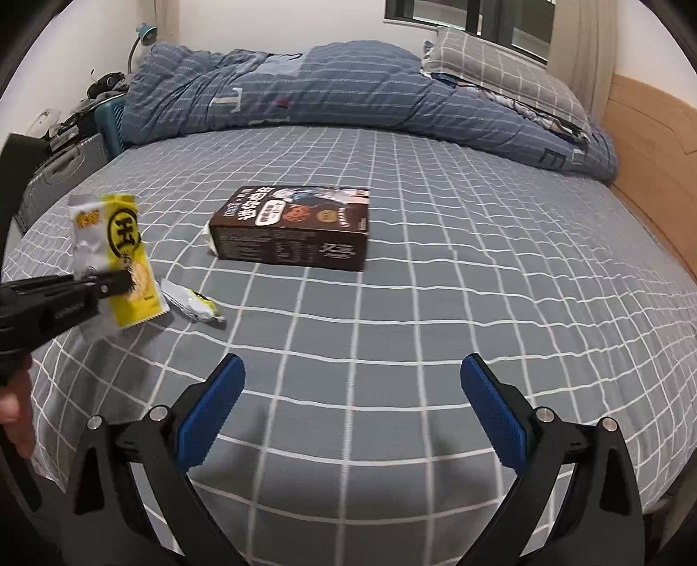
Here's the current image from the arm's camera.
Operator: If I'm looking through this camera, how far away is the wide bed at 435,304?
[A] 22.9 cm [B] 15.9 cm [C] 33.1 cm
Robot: A
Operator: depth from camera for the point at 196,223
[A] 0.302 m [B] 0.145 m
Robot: A
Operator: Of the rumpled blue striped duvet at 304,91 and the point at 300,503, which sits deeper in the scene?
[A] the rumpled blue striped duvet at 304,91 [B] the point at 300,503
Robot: A
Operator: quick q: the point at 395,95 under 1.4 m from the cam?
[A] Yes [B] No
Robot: A
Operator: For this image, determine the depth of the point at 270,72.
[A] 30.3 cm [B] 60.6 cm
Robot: B
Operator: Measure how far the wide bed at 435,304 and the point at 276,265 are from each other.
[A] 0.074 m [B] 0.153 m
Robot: B
